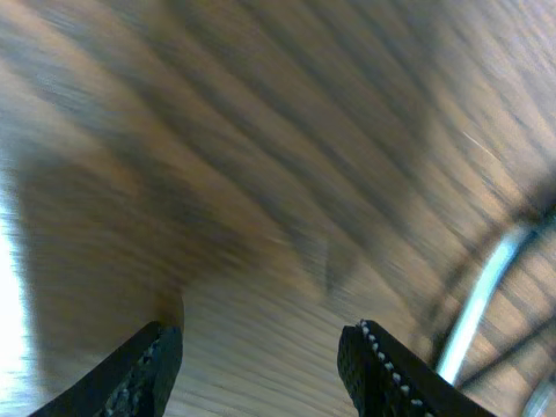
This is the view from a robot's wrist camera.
> i need the depth for pixel (x=31, y=131)
Measure in inches. Digits only.
2.9
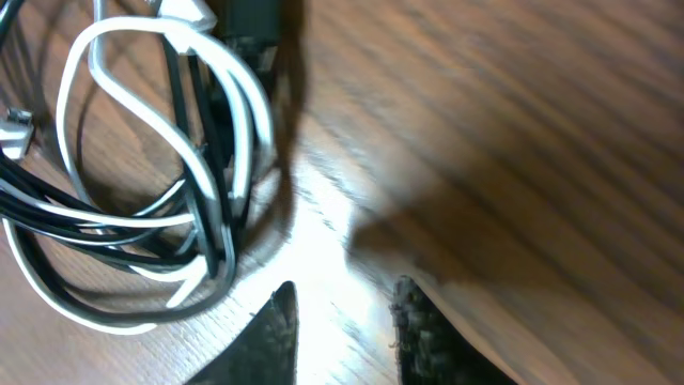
> i need the depth for pixel (x=595, y=221)
Measure in inches. Digits only.
3.5
